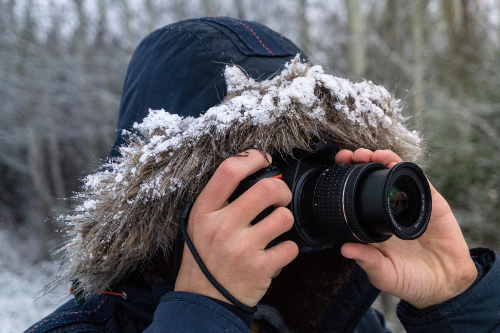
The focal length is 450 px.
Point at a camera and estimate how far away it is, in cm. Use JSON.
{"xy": [347, 198], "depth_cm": 36.6}
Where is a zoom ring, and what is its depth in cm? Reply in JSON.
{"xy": [351, 203], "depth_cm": 36.3}
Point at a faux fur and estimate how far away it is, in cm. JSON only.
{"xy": [197, 151], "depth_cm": 36.9}
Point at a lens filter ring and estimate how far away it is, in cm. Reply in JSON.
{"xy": [417, 201], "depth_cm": 37.7}
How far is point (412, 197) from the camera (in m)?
0.384
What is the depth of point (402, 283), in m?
0.427
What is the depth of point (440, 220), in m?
0.445
